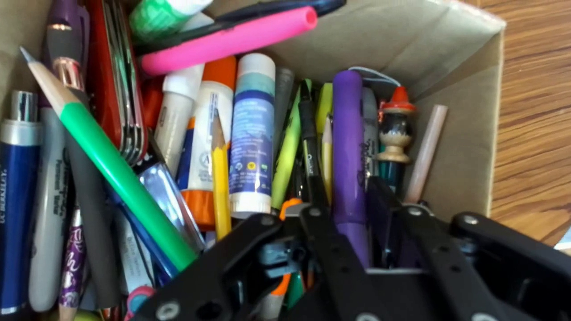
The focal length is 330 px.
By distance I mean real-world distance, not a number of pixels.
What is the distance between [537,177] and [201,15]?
0.964 feet

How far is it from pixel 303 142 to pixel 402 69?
2.79 inches

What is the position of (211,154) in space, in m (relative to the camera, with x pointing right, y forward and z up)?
(-0.039, 0.167, 0.005)

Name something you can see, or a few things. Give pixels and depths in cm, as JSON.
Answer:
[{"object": "purple marker", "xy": [348, 147], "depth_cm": 17.9}, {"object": "pink marker", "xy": [231, 39], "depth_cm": 13.1}, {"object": "cardboard box", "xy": [466, 147], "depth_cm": 15.6}]

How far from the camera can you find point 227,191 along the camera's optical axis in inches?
5.96

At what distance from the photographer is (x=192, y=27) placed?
152 mm

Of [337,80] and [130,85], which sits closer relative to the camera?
[130,85]

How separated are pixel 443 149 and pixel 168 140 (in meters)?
0.140

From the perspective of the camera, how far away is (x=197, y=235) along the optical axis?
0.151 m

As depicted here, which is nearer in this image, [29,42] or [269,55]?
[29,42]

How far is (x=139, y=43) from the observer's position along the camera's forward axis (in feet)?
0.550

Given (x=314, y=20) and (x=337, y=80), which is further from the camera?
(x=337, y=80)

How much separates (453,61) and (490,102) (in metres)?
0.036

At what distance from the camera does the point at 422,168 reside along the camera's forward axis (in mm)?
172

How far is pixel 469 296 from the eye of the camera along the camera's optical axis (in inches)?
2.97

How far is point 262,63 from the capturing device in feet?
0.632

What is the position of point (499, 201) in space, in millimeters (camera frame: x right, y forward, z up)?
(174, 269, -31)

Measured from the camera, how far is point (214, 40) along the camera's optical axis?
0.135m
